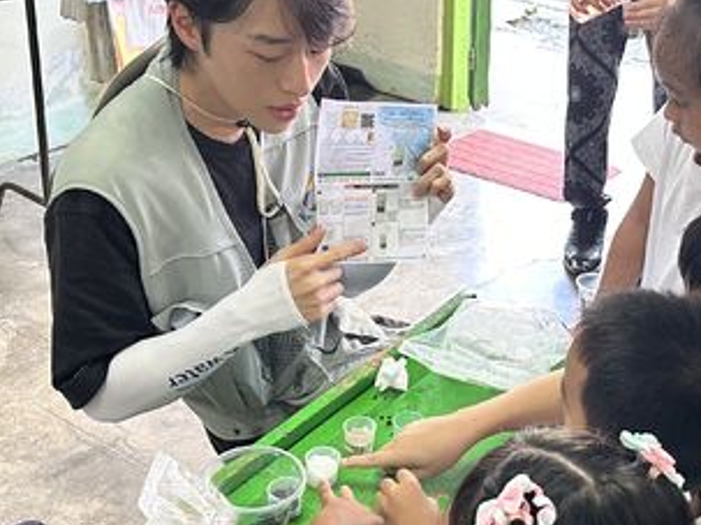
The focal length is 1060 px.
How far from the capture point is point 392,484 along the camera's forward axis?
4.68 ft

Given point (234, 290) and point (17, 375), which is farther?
point (17, 375)

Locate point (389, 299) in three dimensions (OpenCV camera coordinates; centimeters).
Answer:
(14, 13, 366)

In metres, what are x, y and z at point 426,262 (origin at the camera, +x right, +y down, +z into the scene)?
(0.29, 0.00, 3.94)

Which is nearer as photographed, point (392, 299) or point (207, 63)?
point (207, 63)

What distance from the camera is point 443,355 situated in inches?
71.3

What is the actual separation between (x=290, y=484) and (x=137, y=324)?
378 millimetres

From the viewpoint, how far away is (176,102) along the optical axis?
5.56ft

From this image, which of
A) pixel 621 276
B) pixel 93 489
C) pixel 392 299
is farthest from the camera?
pixel 392 299

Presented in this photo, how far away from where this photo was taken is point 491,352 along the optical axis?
1.83 meters

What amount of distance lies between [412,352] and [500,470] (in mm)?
729

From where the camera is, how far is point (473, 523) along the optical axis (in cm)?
113

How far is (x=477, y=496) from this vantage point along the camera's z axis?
1.14m

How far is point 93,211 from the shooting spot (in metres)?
1.60

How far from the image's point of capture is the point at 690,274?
146 cm

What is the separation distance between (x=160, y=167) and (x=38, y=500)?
1.46 m

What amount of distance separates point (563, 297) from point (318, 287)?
2.11 metres

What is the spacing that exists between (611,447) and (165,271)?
0.84 metres

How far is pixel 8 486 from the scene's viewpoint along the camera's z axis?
9.41ft

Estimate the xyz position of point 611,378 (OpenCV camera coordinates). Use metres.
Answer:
(0.30, 0.14, 1.21)

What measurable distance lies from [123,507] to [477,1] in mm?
3151

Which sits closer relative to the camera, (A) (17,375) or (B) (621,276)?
(B) (621,276)

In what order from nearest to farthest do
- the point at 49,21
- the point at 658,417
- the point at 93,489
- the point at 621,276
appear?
the point at 658,417
the point at 621,276
the point at 93,489
the point at 49,21
